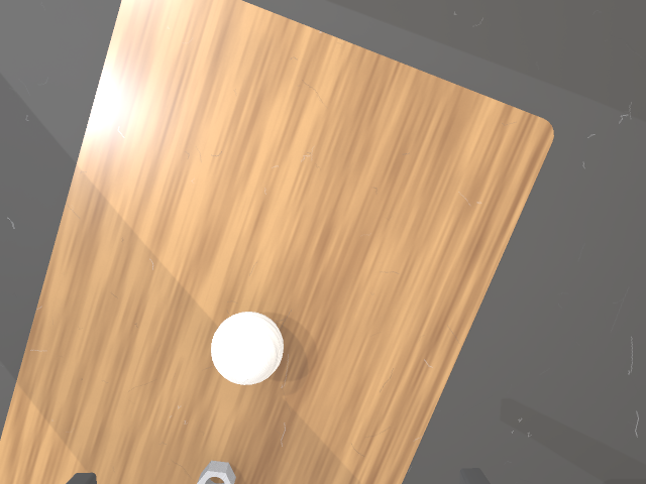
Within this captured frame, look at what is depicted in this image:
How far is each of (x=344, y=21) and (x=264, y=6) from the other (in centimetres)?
4.4

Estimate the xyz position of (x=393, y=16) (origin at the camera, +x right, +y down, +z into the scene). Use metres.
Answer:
(0.038, -0.122, 0.243)

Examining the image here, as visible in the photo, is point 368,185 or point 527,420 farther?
point 527,420

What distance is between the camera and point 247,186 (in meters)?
0.26

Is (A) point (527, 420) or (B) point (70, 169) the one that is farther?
(A) point (527, 420)

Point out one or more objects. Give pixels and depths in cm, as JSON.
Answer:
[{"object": "nut", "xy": [218, 472], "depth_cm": 27.4}, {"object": "ball", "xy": [247, 348], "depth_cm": 23.2}]

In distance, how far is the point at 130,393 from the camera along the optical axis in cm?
27.7

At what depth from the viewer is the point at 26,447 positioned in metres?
0.28

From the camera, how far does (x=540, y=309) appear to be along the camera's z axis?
0.884 feet

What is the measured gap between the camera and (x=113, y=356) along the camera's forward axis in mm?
273

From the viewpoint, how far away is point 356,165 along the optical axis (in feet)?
0.84

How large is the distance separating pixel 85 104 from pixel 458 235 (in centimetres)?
22.3

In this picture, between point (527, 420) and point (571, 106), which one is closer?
point (571, 106)

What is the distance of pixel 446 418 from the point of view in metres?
0.28

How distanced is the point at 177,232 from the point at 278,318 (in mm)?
78

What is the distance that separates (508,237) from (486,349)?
2.74 inches

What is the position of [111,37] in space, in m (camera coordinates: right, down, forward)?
(-0.114, -0.111, 0.243)

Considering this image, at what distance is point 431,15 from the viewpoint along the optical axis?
0.24 meters
